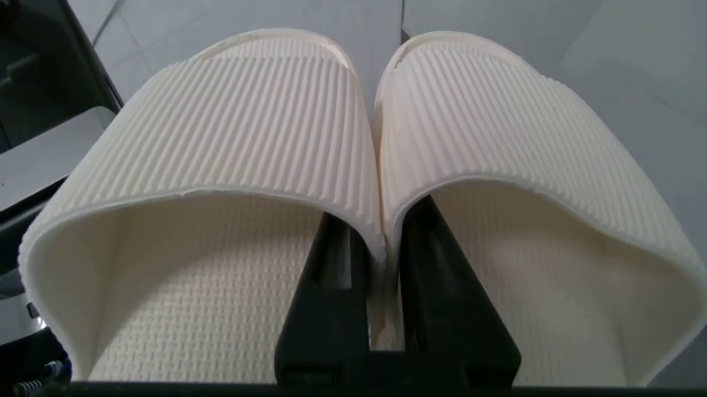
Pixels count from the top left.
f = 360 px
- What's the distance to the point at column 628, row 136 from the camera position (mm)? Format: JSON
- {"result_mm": 401}
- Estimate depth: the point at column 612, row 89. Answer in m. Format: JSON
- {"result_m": 0.416}
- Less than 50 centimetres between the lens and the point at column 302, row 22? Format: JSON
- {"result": false}
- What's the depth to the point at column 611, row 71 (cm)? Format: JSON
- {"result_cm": 42.0}
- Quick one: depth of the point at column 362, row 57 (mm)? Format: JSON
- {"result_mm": 657}
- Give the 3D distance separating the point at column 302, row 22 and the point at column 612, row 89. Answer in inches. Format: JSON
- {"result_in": 21.1}
